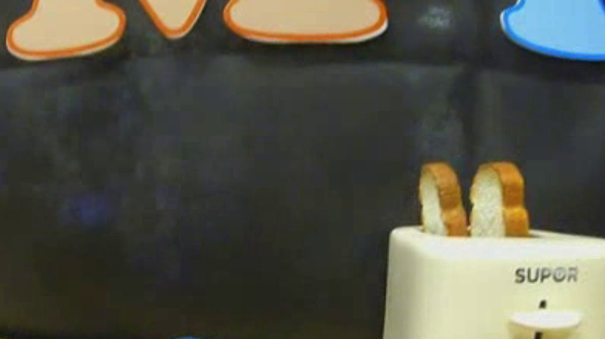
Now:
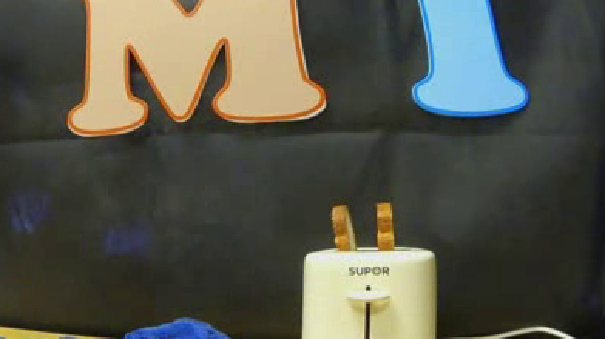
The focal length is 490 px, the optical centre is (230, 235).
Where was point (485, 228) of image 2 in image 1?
[595, 203]
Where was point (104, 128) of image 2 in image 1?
[59, 48]
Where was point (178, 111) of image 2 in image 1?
[171, 24]
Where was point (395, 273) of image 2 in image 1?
[582, 279]
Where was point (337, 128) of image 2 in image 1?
[400, 58]
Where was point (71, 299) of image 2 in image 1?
[12, 298]
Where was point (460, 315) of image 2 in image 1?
hidden
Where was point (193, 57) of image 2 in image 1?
out of view
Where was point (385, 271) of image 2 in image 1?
[571, 277]
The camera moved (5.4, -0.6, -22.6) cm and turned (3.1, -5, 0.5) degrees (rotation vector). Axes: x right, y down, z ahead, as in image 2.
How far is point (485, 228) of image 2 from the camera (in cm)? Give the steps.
Same point in image 1: (595, 203)
Lens distortion: too large to triangulate
Depth ~ 59.6 cm
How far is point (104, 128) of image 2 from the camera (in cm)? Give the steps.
Same point in image 1: (59, 48)
Lens distortion: too large to triangulate
Depth ~ 69.5 cm
